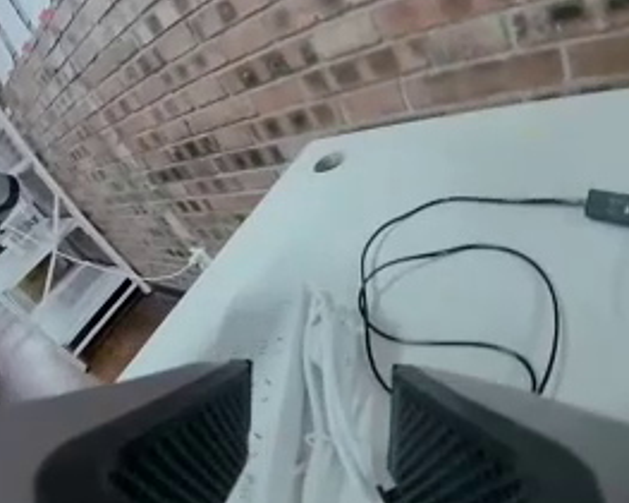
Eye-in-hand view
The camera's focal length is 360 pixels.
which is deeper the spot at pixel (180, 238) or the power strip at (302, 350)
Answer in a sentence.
The spot at pixel (180, 238) is the farther one.
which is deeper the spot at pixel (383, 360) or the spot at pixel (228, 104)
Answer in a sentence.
The spot at pixel (228, 104) is the farther one.
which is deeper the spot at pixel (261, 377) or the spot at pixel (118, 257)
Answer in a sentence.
The spot at pixel (118, 257) is the farther one.
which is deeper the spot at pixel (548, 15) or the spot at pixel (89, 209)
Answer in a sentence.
The spot at pixel (89, 209) is the farther one.
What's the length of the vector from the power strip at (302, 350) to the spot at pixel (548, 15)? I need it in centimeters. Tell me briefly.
approx 47.5 centimeters
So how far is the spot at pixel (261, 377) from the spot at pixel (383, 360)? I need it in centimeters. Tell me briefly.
About 9.7 centimeters apart.
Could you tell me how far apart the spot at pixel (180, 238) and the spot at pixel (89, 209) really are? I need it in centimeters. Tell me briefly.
roughly 76.3 centimeters
